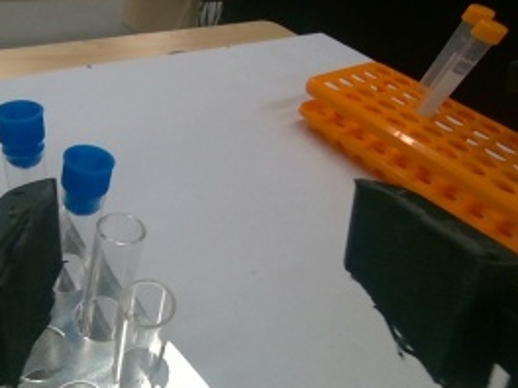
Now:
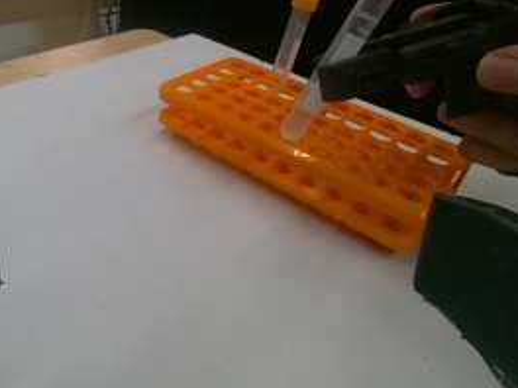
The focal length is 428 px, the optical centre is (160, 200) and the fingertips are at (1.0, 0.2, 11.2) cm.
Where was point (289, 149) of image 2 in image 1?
[440, 160]
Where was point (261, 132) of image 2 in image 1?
[412, 139]
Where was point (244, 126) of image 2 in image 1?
[393, 130]
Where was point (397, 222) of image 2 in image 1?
out of view
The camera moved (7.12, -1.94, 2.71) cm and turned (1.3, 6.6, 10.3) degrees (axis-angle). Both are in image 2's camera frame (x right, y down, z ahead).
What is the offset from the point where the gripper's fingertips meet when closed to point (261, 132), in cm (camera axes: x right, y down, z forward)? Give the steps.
Same point in image 1: (412, 139)
Lens distortion: small
With the camera's turn undone = (412, 139) rotated by (-1.3, -6.6, -10.3) degrees = (336, 115)
Parallax in x = 336 − 261 = 75 px
Pixels from centre = 336 − 160 = 176 px
Depth = (focal length × move right − pixels from centre × move ahead) / parallax = (428 × 7.12 − 176 × 2.71) / 75 = (3047.36 − 476.96) / 75 = 2570.4 / 75 = 34.3 cm
Right of the camera = (x − centre x) × depth / focal length = (261 − 160) × 34.3 / 428 = 8.1 cm
Down from the camera = (y − centre y) × depth / focal length = (132 − 200) × 34.3 / 428 = -5.4 cm
From the fingertips = (right, down, depth) − fingertips = (8.1, -5.4, 34.3) − (1.0, 0.2, 11.2) = (7.1, -5.6, 23.1) cm
Between the fingers? no
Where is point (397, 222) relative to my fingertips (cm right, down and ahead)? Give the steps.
Same point in image 1: out of view, so can't triangulate
Depth ≈ 29.8 cm
Right of the camera = (x − centre x) × depth / focal length = (397 − 160) × 29.8 / 428 = 16.5 cm
Down from the camera = (y − centre y) × depth / focal length = (222 − 200) × 29.8 / 428 = 1.5 cm
From the fingertips = (right, down, depth) − fingertips = (16.5, 1.5, 29.8) − (1.0, 0.2, 11.2) = (15.5, 1.3, 18.6) cm
Between the fingers? no
